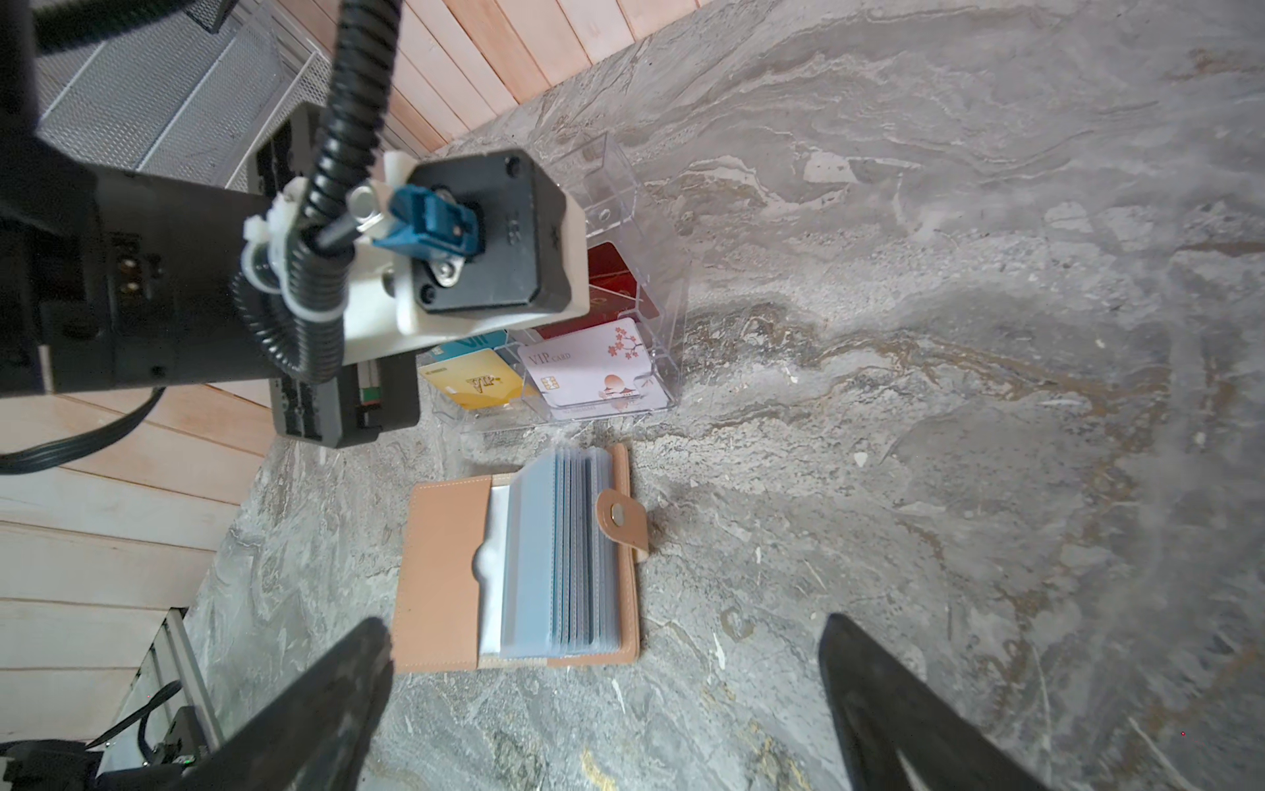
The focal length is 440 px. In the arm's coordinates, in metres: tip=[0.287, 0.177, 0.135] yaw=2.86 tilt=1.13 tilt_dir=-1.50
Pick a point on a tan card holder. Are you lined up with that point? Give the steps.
Tan card holder: pixel (437, 594)
Where the gripper would land, going straight down: (772, 656)
Gap right in the image: about -0.189 m
Gap up in the image: about 0.035 m
Image right, in the arm's axes = (cos(yaw), sin(yaw)) = (cos(2.86), sin(2.86)) = (-0.961, 0.278)
Image up, in the arm's axes = (-sin(yaw), cos(yaw)) = (-0.278, -0.961)
Move = gap right * image right + gap up * image up = -0.189 * (-0.961, 0.278) + 0.035 * (-0.278, -0.961) = (0.172, -0.086) m
Target = tip + move = (0.287, 0.177) + (0.172, -0.086) = (0.459, 0.091) m
Distance to move = sqrt(0.172^2 + (-0.086)^2) = 0.192 m
Lined up (within 0.02 m)? 0.192 >= 0.02, so no
